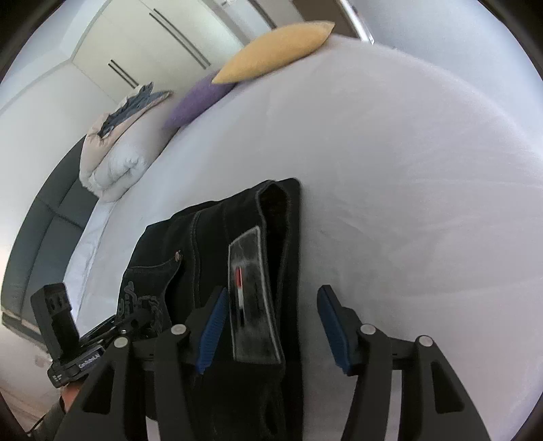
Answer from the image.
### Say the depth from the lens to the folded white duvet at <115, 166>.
734 millimetres

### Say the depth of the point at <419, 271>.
96 millimetres

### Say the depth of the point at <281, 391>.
95 millimetres

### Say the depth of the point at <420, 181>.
117 millimetres

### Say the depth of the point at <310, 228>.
154 millimetres

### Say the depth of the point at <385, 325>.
94 millimetres

